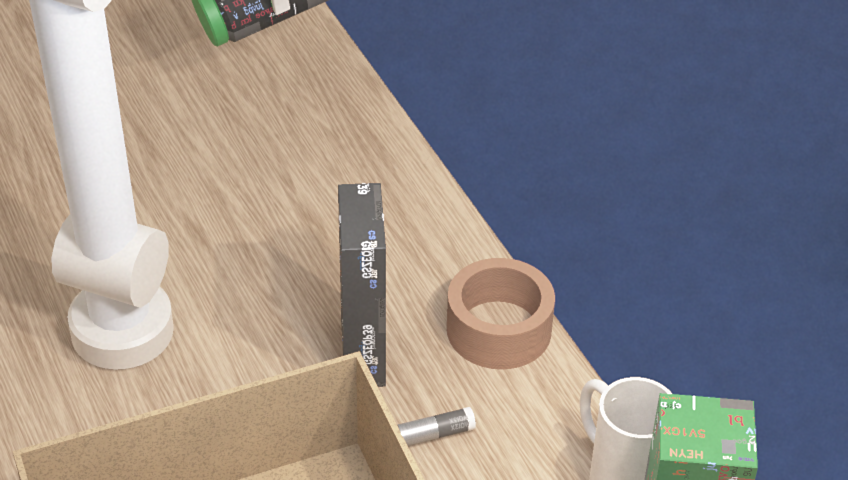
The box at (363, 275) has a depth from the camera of 1.47 meters.
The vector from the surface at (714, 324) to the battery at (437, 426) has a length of 1.20 meters.
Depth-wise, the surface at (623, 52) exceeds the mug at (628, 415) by 1.66 meters.
